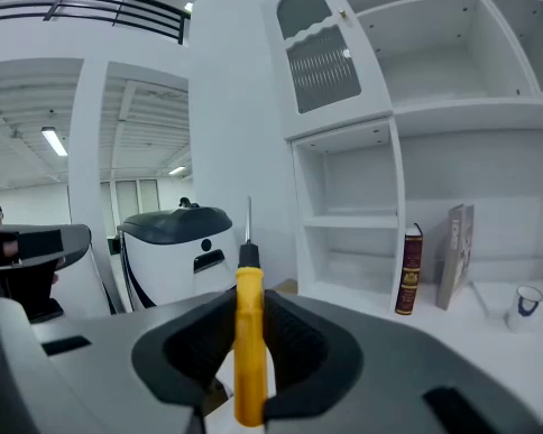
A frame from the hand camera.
Input: Give me the depth of point (357, 199).
(A) 45.6 in (B) 83.2 in (C) 24.9 in
Output: (C)
Input: What depth does the camera see the screwdriver @ (247, 341) at?
(A) 3.8 in (B) 7.9 in
Output: (A)
Input: Work out which of point (176, 125) and point (175, 228) is closer to the camera.
(A) point (176, 125) (B) point (175, 228)
Output: (B)
Input: between point (281, 206) and point (332, 298) which is further from camera
(A) point (281, 206) (B) point (332, 298)
Output: (A)
Input: How far does point (307, 264) lie from the point of view of this shot?
(A) 22.4 in (B) 14.2 in (C) 55.7 in (D) 35.3 in
Output: (A)
Input: How much distance separates the camera from point (174, 131)?
(A) 116.2 in (B) 185.2 in
Output: (A)
Input: Measure how far the screwdriver @ (247, 341) and point (307, 264) are from each other.
(A) 90.4 in (B) 32.6 in (C) 54.3 in (D) 19.6 in
Output: (D)
